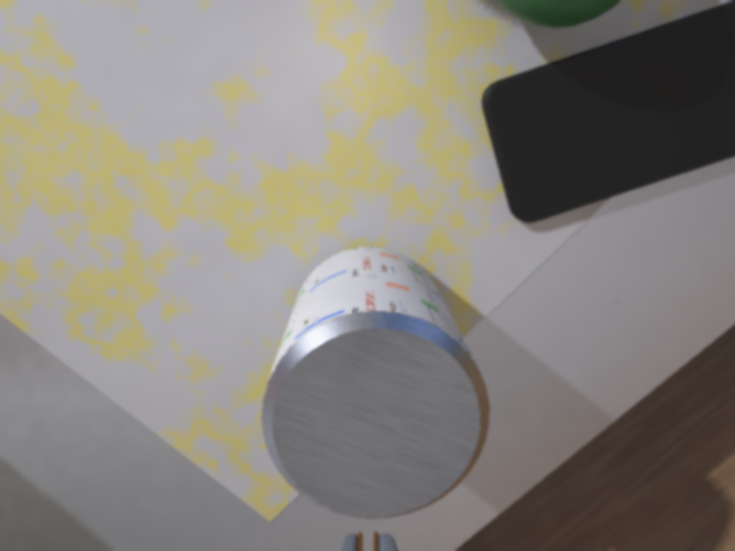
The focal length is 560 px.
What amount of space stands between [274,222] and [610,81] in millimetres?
167

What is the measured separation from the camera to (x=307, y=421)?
0.176 m

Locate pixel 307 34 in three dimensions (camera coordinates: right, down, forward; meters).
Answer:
(-0.027, -0.108, 0.251)

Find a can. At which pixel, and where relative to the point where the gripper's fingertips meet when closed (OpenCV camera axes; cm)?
[374, 391], offset (0.2, -1.9, 5.9)

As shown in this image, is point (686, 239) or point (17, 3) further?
point (686, 239)

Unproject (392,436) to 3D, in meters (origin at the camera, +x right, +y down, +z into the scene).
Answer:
(0.008, 0.052, 0.178)

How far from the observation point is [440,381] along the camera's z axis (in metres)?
0.174

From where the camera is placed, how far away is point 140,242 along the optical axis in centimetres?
27.2

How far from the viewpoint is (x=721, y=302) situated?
0.942 feet

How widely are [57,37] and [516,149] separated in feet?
0.692

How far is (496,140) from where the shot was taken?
256 millimetres

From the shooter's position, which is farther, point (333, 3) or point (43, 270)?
point (43, 270)

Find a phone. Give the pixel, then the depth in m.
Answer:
(643,107), 0.254 m

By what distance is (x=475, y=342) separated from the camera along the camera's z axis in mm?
290

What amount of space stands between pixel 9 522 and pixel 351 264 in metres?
0.245

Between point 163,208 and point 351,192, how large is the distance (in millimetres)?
90

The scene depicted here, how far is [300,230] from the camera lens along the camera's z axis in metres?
0.272

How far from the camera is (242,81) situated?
10.05 inches

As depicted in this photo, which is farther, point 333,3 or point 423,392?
point 333,3
